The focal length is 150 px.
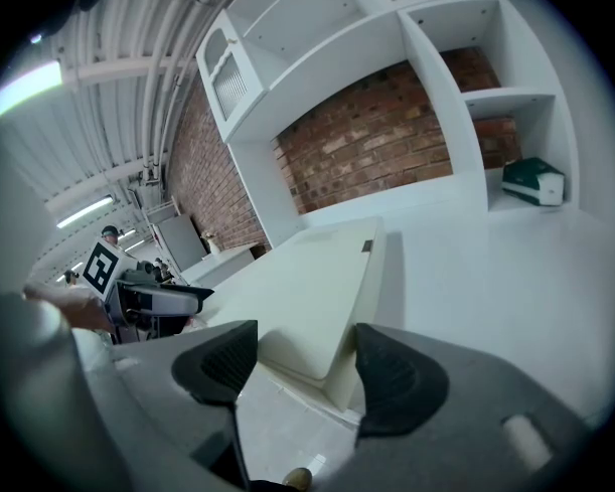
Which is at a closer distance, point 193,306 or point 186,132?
point 193,306

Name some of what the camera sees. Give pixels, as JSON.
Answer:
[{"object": "green box", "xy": [532, 180]}]

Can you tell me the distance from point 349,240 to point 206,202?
1.955 metres

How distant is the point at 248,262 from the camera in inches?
45.80

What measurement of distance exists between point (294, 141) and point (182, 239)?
2232 millimetres

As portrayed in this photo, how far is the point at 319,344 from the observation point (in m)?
0.081

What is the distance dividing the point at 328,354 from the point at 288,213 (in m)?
0.721

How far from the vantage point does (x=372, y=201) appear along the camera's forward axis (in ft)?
1.817

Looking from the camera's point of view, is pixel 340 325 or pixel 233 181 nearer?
pixel 340 325

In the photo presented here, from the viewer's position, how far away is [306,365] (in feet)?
0.229

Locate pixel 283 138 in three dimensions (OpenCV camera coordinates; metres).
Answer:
(-0.130, -0.582, 0.714)

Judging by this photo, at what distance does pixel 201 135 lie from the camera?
1.092 m

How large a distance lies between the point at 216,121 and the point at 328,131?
492 mm

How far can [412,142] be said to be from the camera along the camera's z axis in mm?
434

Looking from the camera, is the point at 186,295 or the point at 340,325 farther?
the point at 186,295

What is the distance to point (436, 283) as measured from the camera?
7.44 inches

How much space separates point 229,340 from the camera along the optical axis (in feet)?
0.200

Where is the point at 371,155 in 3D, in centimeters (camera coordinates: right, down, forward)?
(26.4, -37.2, 54.2)
